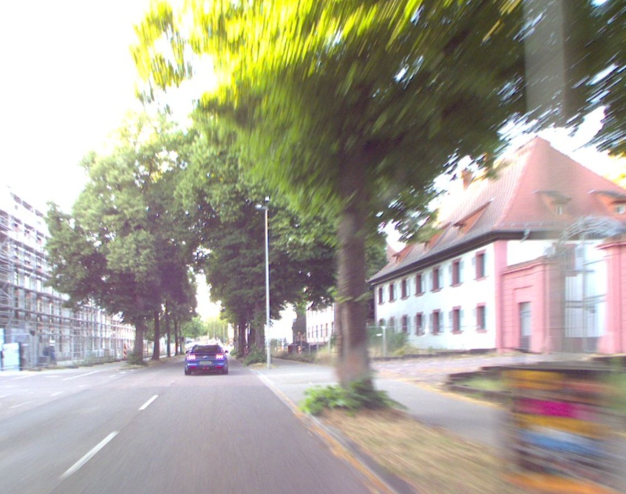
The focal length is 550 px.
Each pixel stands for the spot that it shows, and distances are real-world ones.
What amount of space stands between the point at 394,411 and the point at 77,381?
623 inches

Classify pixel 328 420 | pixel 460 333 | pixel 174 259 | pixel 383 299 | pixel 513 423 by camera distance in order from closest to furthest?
1. pixel 513 423
2. pixel 328 420
3. pixel 460 333
4. pixel 174 259
5. pixel 383 299

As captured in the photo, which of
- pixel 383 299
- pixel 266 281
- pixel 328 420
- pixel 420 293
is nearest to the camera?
pixel 328 420

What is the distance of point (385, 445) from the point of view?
6.88 metres

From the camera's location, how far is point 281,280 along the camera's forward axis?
1294 inches

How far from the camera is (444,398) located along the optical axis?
12.8 metres

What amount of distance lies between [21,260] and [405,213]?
144 feet

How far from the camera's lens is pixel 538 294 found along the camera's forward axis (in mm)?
28157

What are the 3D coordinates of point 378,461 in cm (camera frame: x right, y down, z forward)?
(72, 242, 620)

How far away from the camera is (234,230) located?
3347cm

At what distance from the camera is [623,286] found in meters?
23.0

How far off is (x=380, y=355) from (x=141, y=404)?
2039cm

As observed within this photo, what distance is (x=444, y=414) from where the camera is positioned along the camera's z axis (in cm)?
992

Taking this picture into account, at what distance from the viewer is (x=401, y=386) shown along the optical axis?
1596 cm

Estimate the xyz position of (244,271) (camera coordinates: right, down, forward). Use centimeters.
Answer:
(-432, 151, 3315)

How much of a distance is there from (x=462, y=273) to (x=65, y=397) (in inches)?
1064

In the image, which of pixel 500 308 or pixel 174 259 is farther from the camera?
pixel 174 259

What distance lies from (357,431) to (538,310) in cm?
2228

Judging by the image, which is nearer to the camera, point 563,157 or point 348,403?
point 563,157

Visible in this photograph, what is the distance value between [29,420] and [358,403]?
6.34m

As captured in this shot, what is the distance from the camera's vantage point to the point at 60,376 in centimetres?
2321

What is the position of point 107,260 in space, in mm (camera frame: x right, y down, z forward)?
(-13602, 756, 34658)

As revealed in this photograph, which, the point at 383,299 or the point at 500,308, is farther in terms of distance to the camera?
the point at 383,299
